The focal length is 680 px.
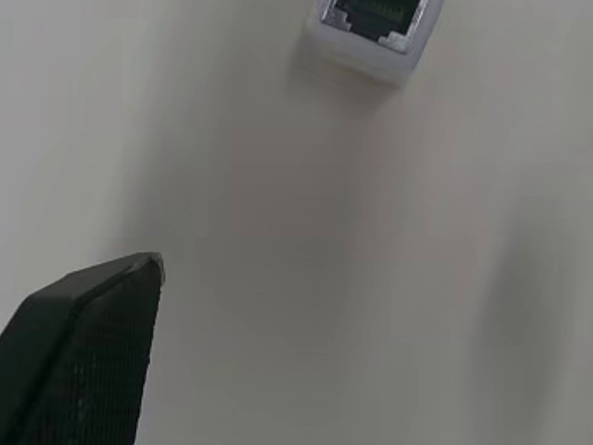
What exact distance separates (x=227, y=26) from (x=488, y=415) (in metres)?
0.10

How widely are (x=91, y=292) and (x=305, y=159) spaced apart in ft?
0.24

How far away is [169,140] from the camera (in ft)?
0.48

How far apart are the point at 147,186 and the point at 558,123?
89mm

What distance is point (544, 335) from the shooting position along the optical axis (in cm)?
14.7

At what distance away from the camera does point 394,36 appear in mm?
119

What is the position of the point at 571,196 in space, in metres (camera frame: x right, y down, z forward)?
(0.060, -0.006, 0.142)

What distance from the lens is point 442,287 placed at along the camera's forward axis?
147 mm

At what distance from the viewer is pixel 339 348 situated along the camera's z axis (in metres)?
0.15

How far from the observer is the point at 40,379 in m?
0.07

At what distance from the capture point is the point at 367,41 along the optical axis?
0.12 m

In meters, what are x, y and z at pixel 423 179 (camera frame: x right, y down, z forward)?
(0.027, -0.009, 0.144)

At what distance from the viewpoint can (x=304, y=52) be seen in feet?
0.46

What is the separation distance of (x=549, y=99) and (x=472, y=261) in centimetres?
3.8

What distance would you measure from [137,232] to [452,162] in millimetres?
70

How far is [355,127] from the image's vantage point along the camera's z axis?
0.14 meters

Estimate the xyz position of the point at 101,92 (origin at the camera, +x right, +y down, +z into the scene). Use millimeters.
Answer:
(-41, -27, 145)

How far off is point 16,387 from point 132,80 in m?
0.09
